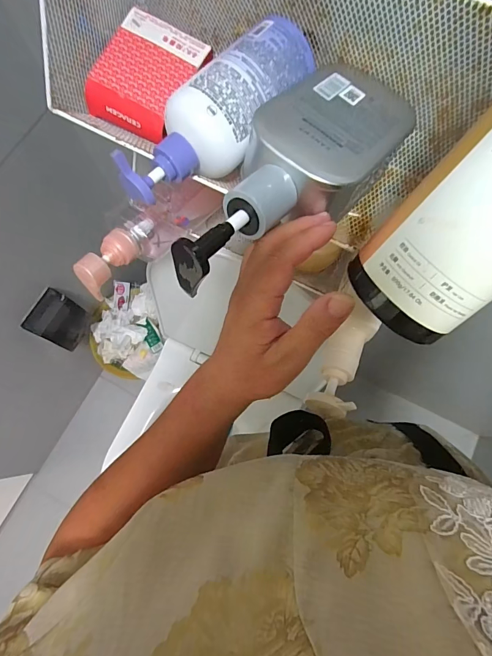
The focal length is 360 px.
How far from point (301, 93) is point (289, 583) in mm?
316

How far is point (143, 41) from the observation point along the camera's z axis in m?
0.323

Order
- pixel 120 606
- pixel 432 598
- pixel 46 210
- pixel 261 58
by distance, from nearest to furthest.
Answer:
pixel 432 598 → pixel 120 606 → pixel 261 58 → pixel 46 210

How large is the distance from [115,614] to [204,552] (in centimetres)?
5.3

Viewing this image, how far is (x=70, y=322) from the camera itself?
93.3cm

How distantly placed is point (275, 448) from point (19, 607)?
0.220m

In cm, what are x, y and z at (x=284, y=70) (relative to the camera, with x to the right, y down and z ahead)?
(2.9, -19.4, 27.1)

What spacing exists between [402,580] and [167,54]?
1.377 feet

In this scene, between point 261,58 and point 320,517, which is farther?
point 261,58

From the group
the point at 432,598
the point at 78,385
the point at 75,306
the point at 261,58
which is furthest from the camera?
the point at 78,385

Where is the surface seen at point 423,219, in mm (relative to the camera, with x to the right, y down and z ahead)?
(88, -54, 179)

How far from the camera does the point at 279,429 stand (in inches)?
14.10

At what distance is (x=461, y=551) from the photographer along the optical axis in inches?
7.06

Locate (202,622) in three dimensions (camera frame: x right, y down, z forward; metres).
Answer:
(-0.021, 0.143, 0.175)

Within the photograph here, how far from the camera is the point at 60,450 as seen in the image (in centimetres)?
131.5

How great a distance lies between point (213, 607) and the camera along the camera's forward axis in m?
0.180

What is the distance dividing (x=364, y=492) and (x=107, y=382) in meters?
1.292

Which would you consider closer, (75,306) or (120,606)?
(120,606)

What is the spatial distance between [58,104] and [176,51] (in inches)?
4.48

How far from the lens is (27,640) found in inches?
7.32

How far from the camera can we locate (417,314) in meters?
0.190

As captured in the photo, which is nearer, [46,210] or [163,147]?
[163,147]

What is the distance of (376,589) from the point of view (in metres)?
0.175
